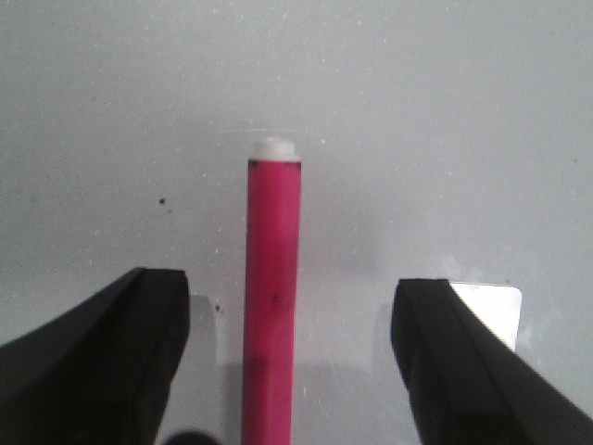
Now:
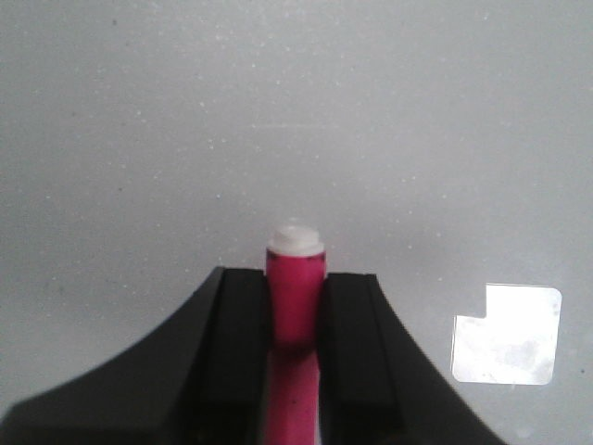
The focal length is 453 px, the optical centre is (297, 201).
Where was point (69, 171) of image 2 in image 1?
[46, 85]
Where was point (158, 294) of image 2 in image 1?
[129, 206]
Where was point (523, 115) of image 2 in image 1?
[465, 50]
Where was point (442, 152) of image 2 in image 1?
[393, 81]
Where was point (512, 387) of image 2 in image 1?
hidden
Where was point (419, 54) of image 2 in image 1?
out of view
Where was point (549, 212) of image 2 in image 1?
[486, 139]
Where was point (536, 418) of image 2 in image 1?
hidden
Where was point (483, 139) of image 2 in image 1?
[429, 70]
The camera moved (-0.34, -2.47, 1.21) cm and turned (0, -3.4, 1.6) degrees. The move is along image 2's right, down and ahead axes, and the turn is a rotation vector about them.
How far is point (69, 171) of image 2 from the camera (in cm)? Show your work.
Same point in image 1: (46, 85)
Lens distortion: small
Without the rotation = (46, 85) rotated by (0, 3.4, -1.6) degrees = (77, 95)
Shift in y = 95 - 171 = -76 px
Pixels from centre = 95 - 201 = -106 px
Depth = (focal length * move down - pixels from centre * move ahead) / shift = (453 * (-2.47) - (-106) * 1.21) / (-76) = (-1118.91 - (-128.26)) / (-76) = -990.65 / (-76) = 13.0 cm
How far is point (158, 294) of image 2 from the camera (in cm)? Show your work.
Same point in image 1: (129, 206)
Lens distortion: small
Without the rotation = (129, 206) rotated by (0, 3.4, -1.6) degrees = (159, 210)
Shift in y = 210 - 294 = -84 px
Pixels from centre = 210 - 201 = 9 px
Depth = (focal length * move down - pixels from centre * move ahead) / shift = (453 * (-2.47) - 9 * 1.21) / (-84) = (-1118.91 - 10.89) / (-84) = -1129.8 / (-84) = 13.4 cm
